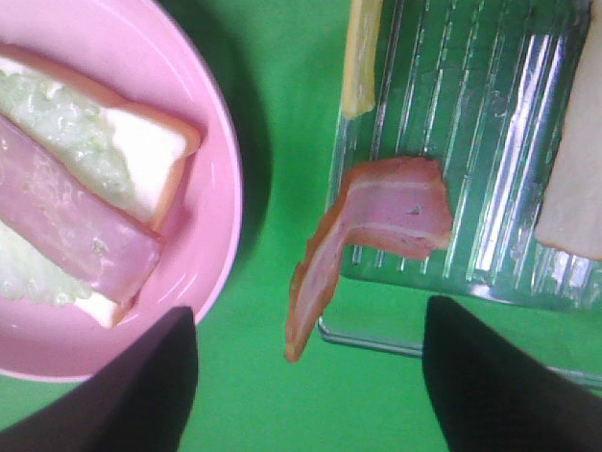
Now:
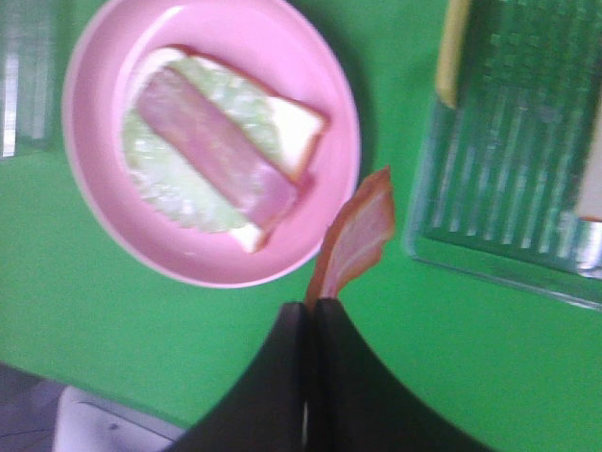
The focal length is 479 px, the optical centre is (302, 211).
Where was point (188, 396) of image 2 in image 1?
out of view
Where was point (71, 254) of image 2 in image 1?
out of view
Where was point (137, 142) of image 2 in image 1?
out of view
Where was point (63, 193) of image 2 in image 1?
out of view
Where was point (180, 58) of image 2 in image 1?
out of view
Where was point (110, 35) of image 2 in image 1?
out of view
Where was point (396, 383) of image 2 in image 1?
on the gripper
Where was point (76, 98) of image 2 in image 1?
out of view
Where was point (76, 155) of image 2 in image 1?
out of view
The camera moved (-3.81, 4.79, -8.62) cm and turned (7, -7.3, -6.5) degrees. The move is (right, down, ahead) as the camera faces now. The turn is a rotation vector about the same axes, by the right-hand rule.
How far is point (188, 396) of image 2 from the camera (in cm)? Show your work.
Match in image 1: out of view, so can't triangulate
Depth ≈ 39.7 cm
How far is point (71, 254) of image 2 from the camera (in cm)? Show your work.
Match in image 1: out of view, so can't triangulate
Depth ≈ 40.1 cm
